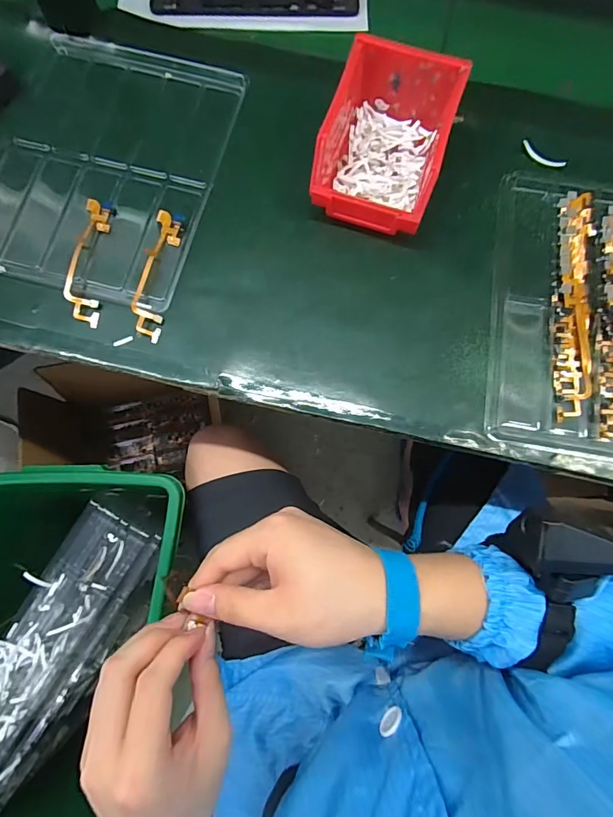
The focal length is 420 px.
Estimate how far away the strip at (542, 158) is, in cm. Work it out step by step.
Edge pixels: (521, 142), (565, 167)
Actual size: about 5.2 cm
Size in the image = sqrt((565 - 521)^2 + (167 - 142)^2) = 51 px
Depth = focal length * actual size / size in the image = 420 * 5.2 / 51 = 42.8 cm
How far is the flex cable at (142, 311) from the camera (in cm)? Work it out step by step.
Edge pixels: (169, 212), (141, 335)
Actual size: about 11.9 cm
Size in the image = sqrt((169 - 141)^2 + (335 - 212)^2) = 126 px
Depth = focal length * actual size / size in the image = 420 * 11.9 / 126 = 39.7 cm
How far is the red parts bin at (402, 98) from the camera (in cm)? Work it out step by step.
Edge pixels: (411, 46), (355, 226)
Actual size: about 17.7 cm
Size in the image = sqrt((411 - 355)^2 + (226 - 46)^2) = 189 px
Depth = focal length * actual size / size in the image = 420 * 17.7 / 189 = 39.3 cm
